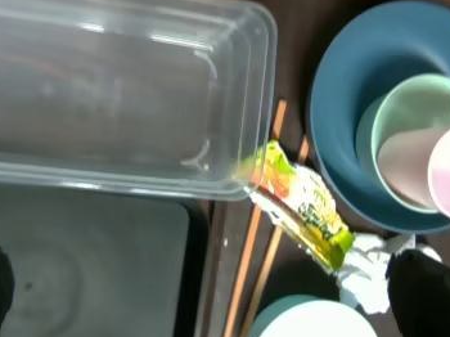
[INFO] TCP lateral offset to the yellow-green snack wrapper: 8 cm right
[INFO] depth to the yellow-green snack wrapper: 37 cm
